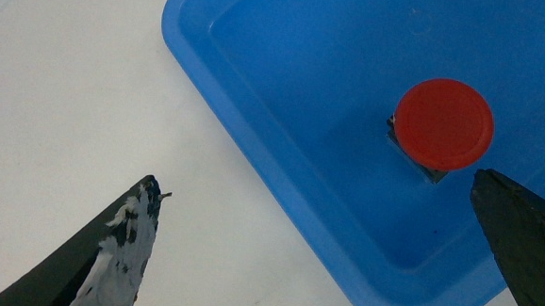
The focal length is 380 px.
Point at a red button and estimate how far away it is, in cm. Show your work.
Pixel: (444, 123)
Endpoints: (408, 90), (478, 159)
Span in the image = sqrt((478 - 408)^2 + (159 - 90)^2) = 98 px
True span: about 3.8 cm
Distance = focal length * true span / span in the image = 380 * 3.8 / 98 = 14.7 cm
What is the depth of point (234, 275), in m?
0.237
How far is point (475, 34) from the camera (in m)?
0.229
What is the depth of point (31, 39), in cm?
34.2
